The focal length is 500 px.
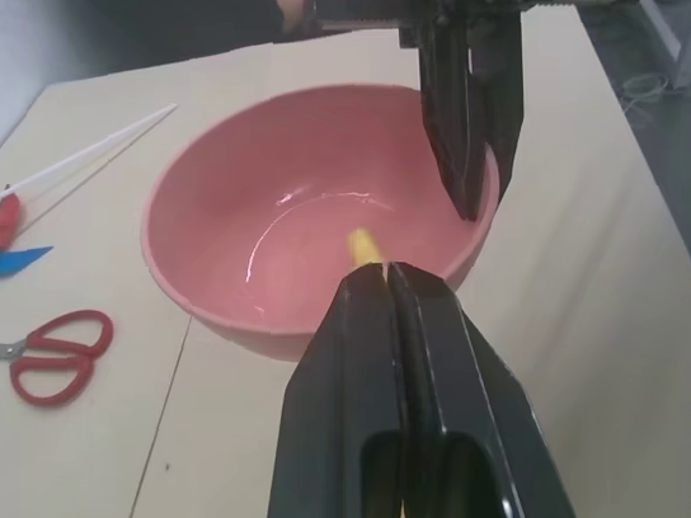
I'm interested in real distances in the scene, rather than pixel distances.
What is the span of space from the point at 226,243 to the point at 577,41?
0.523m

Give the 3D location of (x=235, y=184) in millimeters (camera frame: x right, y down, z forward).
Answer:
(-48, -33, 220)

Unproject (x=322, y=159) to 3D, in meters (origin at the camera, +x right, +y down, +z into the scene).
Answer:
(-0.011, -0.045, 0.228)

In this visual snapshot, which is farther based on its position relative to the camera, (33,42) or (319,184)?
(33,42)

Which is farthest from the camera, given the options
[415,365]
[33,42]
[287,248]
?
[33,42]

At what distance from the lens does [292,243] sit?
0.705ft

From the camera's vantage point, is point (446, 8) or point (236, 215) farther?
point (236, 215)

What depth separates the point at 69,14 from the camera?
0.852 metres

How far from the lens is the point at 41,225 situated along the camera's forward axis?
571 millimetres

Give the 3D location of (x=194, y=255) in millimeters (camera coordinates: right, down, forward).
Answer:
(-59, -1, 197)

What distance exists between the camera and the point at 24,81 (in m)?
0.777

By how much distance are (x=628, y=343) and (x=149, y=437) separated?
0.340 meters

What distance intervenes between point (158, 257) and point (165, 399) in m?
0.244

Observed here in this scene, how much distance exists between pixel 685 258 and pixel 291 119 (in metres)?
0.314

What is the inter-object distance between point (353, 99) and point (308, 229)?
0.059m

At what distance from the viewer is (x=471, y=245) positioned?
0.148 meters

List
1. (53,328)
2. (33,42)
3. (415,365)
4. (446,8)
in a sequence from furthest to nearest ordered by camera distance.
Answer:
(33,42), (53,328), (446,8), (415,365)

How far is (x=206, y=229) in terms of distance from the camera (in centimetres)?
20.7

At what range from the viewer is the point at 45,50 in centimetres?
81.3

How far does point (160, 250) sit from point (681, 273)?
1.166 feet

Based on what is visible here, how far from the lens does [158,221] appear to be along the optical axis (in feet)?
0.616

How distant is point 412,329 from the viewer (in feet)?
0.235

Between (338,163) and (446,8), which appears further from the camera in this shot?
(338,163)
